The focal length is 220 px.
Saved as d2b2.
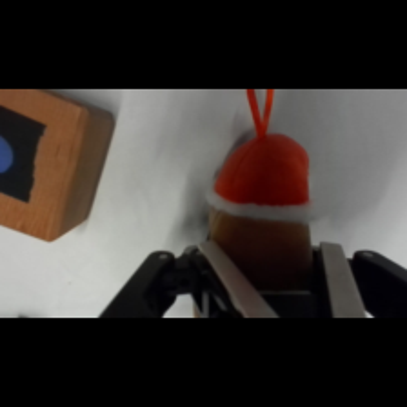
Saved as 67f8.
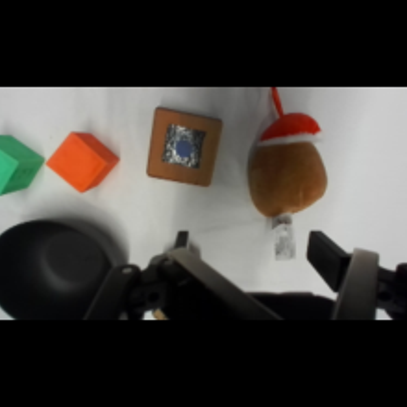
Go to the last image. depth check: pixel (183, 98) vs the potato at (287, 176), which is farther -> Pixel (183, 98) is further away.
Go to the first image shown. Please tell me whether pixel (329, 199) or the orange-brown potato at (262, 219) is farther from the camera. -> My answer is pixel (329, 199).
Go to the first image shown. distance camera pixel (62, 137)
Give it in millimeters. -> Depth: 120 mm.
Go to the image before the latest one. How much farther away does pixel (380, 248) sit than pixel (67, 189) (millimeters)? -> Roughly 45 mm farther from the camera.
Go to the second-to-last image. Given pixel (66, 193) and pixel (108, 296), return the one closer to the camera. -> Closer: pixel (66, 193)
